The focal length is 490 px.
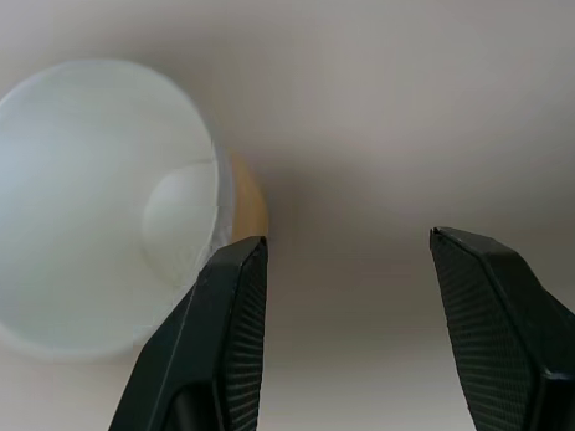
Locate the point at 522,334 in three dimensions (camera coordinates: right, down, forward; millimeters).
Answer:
(31, 16, 65)

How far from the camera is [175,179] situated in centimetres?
20.0

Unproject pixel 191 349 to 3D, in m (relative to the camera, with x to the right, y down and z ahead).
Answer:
(-0.013, 0.018, 0.066)

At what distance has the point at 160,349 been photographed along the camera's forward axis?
6.7cm

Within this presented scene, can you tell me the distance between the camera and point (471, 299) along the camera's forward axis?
0.08 m

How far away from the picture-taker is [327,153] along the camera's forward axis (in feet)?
0.64

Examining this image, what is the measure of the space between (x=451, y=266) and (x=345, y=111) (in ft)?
0.38

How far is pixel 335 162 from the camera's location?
19.4 centimetres

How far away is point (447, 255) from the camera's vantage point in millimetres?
93

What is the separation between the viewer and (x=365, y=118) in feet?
0.63

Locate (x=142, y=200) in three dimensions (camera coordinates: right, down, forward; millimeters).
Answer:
(-59, -6, 199)

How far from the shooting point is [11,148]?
141 mm

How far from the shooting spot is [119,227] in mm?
190
